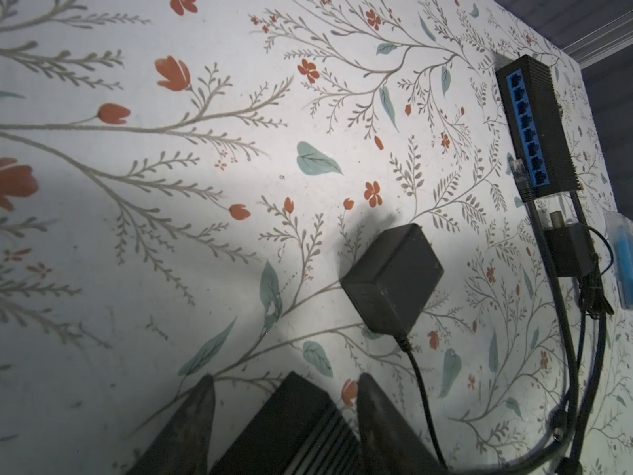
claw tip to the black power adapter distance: 7 centimeters
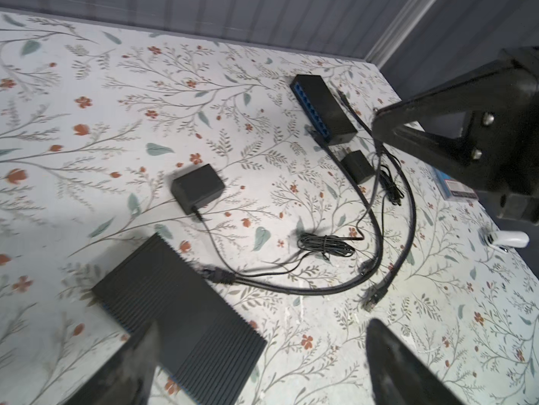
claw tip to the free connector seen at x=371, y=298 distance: 28 centimeters
